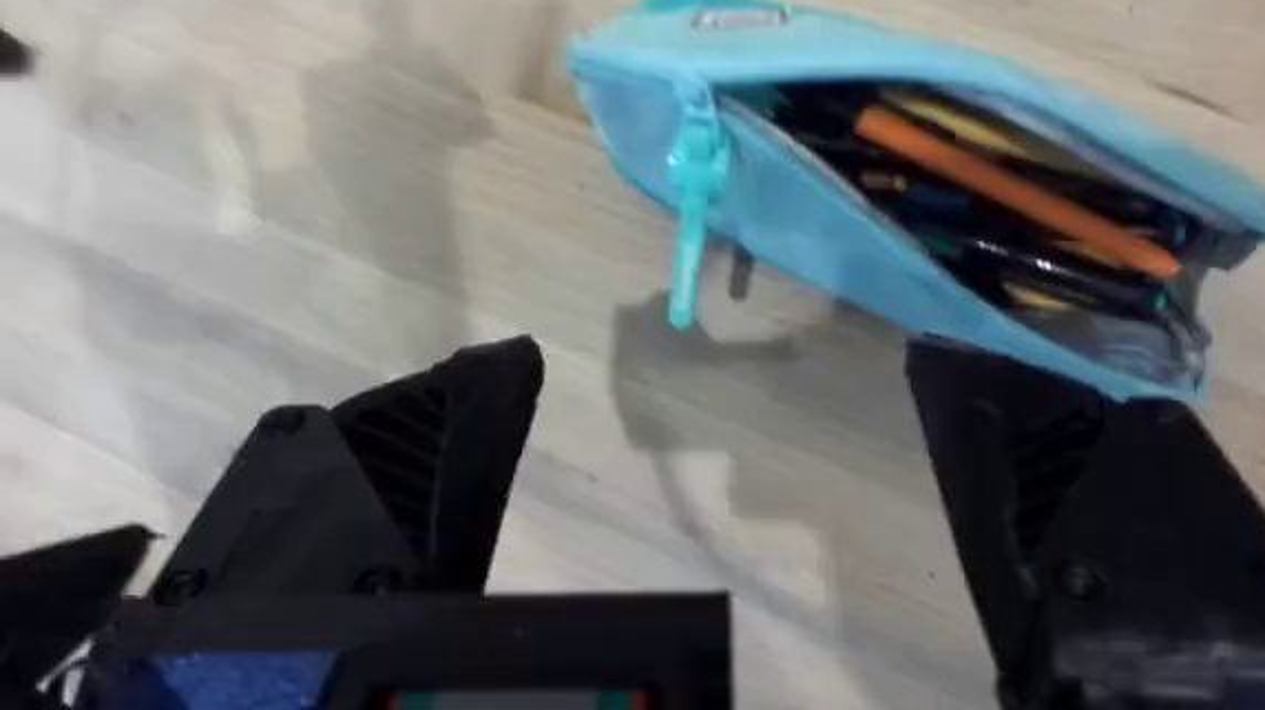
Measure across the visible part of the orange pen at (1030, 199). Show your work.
Real size ≈ 11.4 cm
Edges: (858, 115), (1178, 272)
Size in pixels = sqrt((1178 - 858)^2 + (272 - 115)^2) = 356 px
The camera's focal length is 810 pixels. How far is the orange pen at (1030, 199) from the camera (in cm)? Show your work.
Distance from the camera = focal length * real size / size in pixels = 810 * 11.4 / 356 = 25.9 cm
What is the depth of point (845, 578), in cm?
33.4
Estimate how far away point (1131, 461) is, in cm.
11.3
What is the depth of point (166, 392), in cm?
38.1
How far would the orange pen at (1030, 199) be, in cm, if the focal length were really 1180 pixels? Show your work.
Distance from the camera = focal length * real size / size in pixels = 1180 * 11.4 / 356 = 37.8 cm
